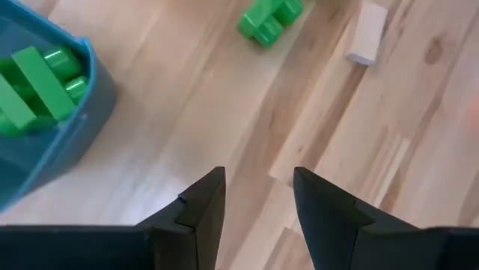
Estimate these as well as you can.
<question>how far is the dark teal bin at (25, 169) off the gripper centerline, left or right?</question>
<answer>21.5 cm left</answer>
<question>how do i move the hand so it points straight at the bright green block at (28, 60), left/right and up/down</question>
<answer>18.9 cm left and 4.7 cm up</answer>
<question>How much more forward travel do the fingers need to be level with the bright green block at (28, 60)?</question>
<answer>11.4 cm</answer>
